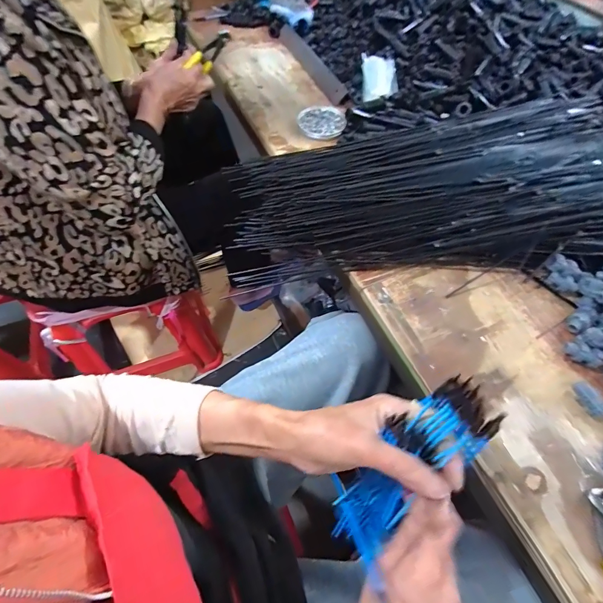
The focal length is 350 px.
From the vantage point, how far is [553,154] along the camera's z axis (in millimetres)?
519

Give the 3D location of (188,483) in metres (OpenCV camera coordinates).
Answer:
(-0.133, 0.214, 0.416)

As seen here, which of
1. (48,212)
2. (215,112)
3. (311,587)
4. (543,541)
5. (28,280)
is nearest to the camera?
(543,541)

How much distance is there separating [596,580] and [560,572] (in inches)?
1.07

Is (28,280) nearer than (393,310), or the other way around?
(393,310)

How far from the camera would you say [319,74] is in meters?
0.754

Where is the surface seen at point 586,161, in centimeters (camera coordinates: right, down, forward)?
(40.7, -20.0, 50.3)

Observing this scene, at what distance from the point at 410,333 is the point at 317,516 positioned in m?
0.729

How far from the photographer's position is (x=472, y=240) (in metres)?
0.481

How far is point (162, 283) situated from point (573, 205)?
2.401 feet

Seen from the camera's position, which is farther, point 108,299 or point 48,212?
point 108,299

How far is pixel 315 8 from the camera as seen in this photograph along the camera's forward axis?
2.832 ft

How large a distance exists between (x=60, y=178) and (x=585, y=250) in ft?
2.366

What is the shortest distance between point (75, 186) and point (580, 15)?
1.190m

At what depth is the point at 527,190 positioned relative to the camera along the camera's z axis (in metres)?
0.480

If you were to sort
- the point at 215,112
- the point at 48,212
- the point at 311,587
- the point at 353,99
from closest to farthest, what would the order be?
the point at 311,587 → the point at 48,212 → the point at 353,99 → the point at 215,112

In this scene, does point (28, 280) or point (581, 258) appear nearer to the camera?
point (581, 258)

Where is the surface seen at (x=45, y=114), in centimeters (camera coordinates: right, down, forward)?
(-31.7, -23.1, 43.6)

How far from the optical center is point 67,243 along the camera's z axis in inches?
23.45

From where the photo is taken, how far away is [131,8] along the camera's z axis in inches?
66.81

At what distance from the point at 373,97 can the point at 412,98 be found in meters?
0.073

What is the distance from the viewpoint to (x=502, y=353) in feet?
1.432

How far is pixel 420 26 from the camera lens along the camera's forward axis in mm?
726
